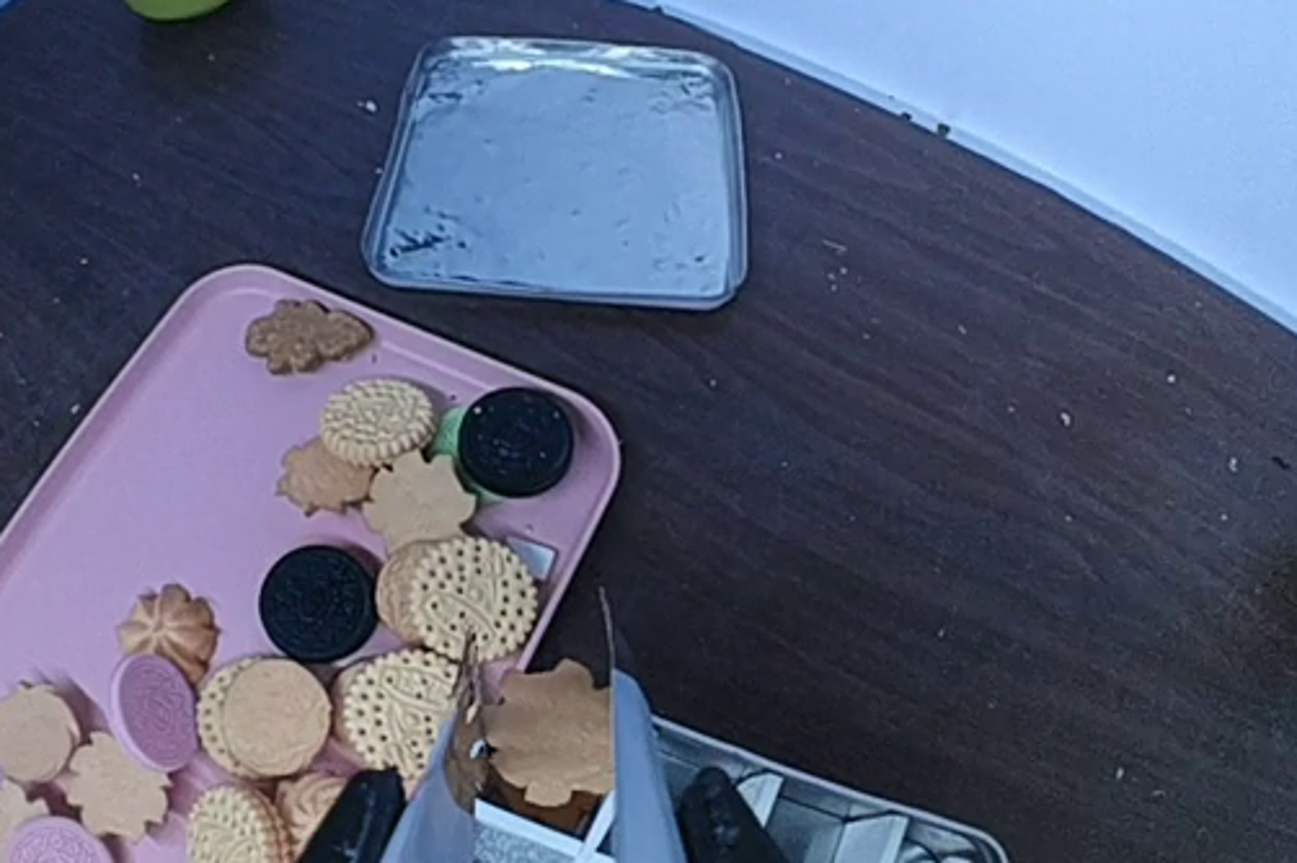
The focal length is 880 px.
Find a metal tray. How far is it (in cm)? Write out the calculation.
Pixel: (556, 166)
Endpoints: (390, 157), (743, 184)
Size in the image = sqrt((743 - 390)**2 + (184 - 157)**2) = 354 px
True size ~ 18.9 cm
Depth = focal length * true size / size in the image = 880 * 18.9 / 354 = 47.0 cm
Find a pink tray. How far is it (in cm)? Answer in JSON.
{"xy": [156, 494], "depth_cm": 34.9}
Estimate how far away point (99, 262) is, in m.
0.426
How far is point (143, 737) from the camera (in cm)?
26.9
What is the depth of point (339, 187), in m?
0.453
